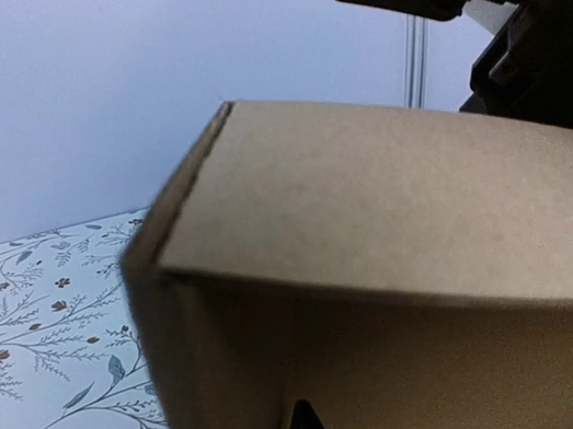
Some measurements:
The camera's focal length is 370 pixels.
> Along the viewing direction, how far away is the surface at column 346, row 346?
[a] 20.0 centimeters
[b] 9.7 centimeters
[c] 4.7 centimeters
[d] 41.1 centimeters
[b]
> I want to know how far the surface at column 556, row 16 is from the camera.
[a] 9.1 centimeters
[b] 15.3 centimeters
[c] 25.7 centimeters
[a]
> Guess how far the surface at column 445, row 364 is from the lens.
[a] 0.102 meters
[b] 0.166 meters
[a]
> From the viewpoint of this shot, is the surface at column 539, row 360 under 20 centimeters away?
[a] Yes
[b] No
[a]
